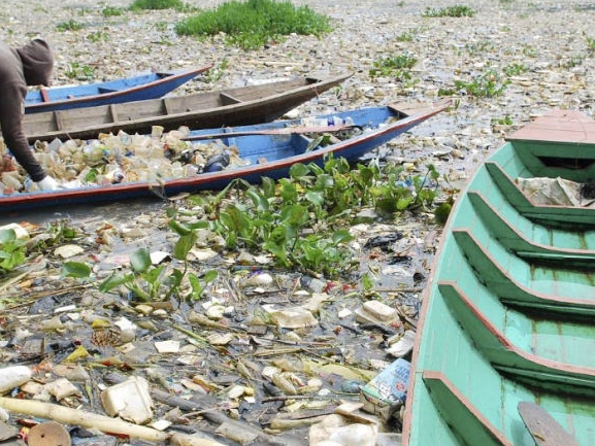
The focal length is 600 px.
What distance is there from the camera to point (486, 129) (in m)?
8.08

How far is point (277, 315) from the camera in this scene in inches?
147

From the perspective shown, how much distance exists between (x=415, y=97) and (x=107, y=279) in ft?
23.7

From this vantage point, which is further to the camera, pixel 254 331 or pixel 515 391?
pixel 254 331

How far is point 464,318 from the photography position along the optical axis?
2.84 meters

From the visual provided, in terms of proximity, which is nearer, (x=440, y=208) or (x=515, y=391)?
(x=515, y=391)

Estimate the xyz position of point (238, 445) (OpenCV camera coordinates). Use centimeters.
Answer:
(-27, 104, 274)

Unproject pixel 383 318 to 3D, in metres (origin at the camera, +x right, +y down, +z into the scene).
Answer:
(0.53, 0.60, 3.74)

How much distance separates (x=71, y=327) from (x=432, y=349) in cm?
225

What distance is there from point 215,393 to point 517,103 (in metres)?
7.80

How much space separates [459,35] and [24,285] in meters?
14.9

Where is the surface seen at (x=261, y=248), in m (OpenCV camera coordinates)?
(-0.29, 0.20, 4.69)

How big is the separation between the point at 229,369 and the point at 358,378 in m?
0.72

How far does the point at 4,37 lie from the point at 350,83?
10.6m

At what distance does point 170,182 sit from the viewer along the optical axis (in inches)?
214

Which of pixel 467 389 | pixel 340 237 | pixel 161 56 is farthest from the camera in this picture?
pixel 161 56

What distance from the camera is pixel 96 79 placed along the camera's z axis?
10.9 metres

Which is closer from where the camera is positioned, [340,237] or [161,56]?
[340,237]

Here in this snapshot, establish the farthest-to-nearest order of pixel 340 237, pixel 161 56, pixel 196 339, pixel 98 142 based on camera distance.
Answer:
1. pixel 161 56
2. pixel 98 142
3. pixel 340 237
4. pixel 196 339

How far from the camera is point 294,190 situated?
5081mm

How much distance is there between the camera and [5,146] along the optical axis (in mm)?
5926

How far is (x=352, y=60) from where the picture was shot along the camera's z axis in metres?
12.8

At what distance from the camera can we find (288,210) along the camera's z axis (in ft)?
15.6
